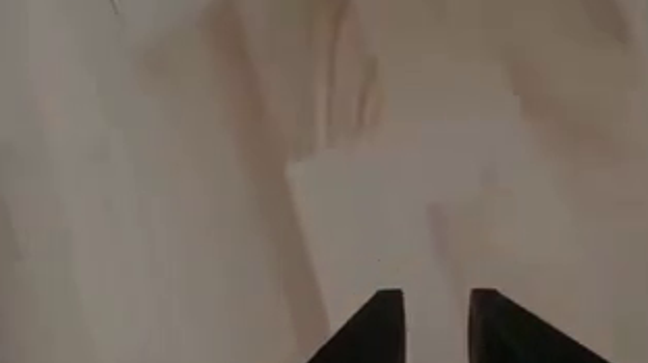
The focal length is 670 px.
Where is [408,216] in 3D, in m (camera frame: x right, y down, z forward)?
(0.032, 0.013, 0.250)

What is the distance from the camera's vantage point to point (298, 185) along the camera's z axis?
0.265 meters

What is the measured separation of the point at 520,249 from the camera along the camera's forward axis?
236mm

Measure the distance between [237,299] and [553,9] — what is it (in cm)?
16.4

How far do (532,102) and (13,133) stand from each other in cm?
22.0

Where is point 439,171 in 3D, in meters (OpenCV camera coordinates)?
(0.044, -0.004, 0.251)

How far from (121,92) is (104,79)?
0.034ft

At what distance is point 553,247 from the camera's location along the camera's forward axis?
233 mm

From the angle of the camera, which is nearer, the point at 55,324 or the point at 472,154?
the point at 472,154

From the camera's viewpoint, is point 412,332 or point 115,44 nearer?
point 412,332

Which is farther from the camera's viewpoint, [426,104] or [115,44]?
[115,44]

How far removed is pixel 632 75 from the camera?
0.788 ft

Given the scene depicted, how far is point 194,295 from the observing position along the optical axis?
0.265 m

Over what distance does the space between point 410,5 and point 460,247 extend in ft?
0.328

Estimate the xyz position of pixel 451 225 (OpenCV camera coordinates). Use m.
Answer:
(0.047, 0.016, 0.245)

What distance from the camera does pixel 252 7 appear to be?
28.9 centimetres

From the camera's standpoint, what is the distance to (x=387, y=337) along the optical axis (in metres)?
0.085

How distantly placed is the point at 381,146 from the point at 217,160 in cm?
6.7

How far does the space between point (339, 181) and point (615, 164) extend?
10.2 cm

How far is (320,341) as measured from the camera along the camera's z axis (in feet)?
0.814

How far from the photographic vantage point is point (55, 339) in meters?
0.277
